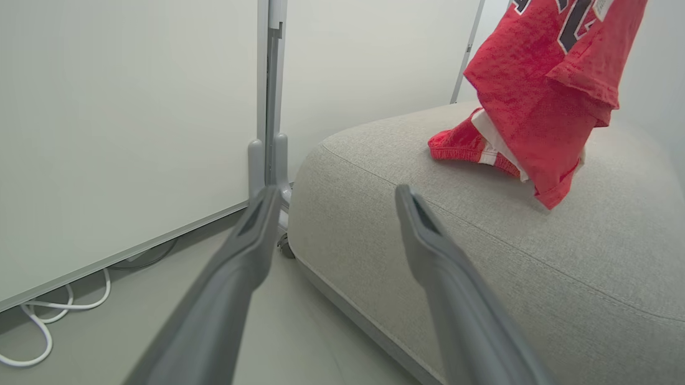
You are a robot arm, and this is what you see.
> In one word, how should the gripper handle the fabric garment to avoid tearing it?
Gently
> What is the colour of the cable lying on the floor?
White
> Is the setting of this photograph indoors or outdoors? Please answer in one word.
Indoors
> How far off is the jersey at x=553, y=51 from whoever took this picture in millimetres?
Somewhere near 286mm.
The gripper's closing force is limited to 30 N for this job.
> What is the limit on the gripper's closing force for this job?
30 N
